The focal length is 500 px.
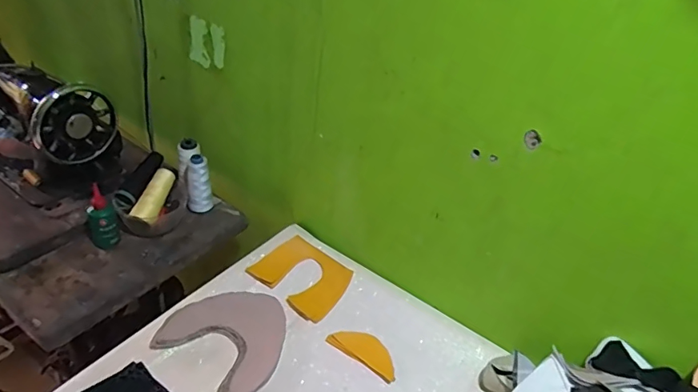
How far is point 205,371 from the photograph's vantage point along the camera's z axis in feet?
2.266

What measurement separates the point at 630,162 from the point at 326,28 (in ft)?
1.388

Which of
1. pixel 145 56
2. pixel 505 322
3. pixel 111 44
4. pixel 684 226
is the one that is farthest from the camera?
pixel 111 44

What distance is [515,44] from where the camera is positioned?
1.808 ft

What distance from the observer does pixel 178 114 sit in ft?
3.363

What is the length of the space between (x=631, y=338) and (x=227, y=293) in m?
0.559

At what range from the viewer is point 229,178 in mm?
1007

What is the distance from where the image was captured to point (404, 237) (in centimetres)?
77.2

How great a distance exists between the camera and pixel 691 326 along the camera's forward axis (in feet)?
1.875

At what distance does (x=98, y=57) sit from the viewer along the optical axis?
1.174 metres

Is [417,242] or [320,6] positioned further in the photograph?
[417,242]

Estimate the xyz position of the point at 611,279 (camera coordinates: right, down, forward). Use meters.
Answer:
(0.321, 0.102, 0.609)

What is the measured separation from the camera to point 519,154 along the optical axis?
61.3 centimetres

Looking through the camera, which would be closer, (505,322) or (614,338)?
(614,338)

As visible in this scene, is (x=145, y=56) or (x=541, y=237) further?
(x=145, y=56)

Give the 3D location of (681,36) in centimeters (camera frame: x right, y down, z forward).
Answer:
(31.1, -14.9, 46.4)

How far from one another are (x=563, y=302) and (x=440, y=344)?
0.636ft

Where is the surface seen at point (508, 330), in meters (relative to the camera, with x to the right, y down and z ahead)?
(0.230, 0.194, 0.716)

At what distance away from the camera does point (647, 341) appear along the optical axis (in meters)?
0.606

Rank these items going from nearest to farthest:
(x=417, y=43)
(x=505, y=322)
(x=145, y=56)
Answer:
(x=417, y=43) < (x=505, y=322) < (x=145, y=56)

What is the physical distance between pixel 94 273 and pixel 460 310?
0.586m

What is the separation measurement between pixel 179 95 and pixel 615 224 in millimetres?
817

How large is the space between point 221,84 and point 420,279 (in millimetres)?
498
